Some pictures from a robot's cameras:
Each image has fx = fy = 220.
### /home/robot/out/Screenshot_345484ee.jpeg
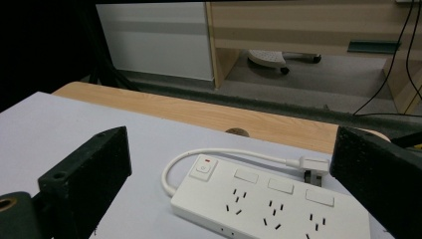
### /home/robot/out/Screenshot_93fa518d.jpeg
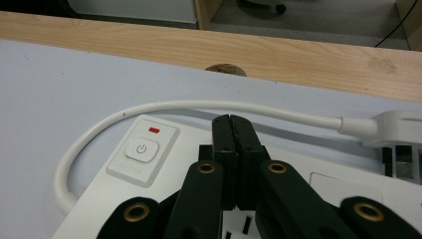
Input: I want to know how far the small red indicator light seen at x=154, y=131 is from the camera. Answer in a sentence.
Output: Looking through the camera, the small red indicator light seen at x=154, y=131 is about 0.13 m away.
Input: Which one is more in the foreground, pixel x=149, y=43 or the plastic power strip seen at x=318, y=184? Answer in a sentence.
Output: Looking at pixel x=149, y=43 and the plastic power strip seen at x=318, y=184, what sits nearer the lens is the plastic power strip seen at x=318, y=184.
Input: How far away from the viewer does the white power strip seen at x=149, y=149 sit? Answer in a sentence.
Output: Along the camera's viewing axis, the white power strip seen at x=149, y=149 is 0.12 m out.
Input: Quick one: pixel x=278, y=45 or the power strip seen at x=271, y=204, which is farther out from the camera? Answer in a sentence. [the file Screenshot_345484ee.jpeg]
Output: Of the power strip seen at x=271, y=204 and pixel x=278, y=45, the one sitting further away is pixel x=278, y=45.
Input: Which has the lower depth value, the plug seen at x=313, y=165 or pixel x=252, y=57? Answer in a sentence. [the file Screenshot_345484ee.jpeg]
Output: Between the plug seen at x=313, y=165 and pixel x=252, y=57, the lens is nearest to the plug seen at x=313, y=165.
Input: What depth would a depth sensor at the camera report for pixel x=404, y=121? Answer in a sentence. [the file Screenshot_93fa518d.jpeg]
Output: Pixel x=404, y=121 lies at roughly 0.11 m from the camera.
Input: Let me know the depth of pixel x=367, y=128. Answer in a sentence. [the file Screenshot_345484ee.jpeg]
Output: Looking through the camera, pixel x=367, y=128 is about 1.23 m away.
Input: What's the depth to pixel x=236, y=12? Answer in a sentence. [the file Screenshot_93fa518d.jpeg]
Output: Pixel x=236, y=12 sits 1.56 m from the camera.
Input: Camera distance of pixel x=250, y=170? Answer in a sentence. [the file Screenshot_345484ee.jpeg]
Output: The distance from the camera to pixel x=250, y=170 comes out to 0.29 m.
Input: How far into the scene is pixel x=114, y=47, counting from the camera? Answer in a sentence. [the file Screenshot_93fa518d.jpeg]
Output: Measured from the camera, pixel x=114, y=47 is 0.28 m away.
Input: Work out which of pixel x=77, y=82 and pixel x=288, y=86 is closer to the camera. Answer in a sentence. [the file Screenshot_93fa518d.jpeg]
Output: Of pixel x=77, y=82 and pixel x=288, y=86, the camera is closer to pixel x=288, y=86.
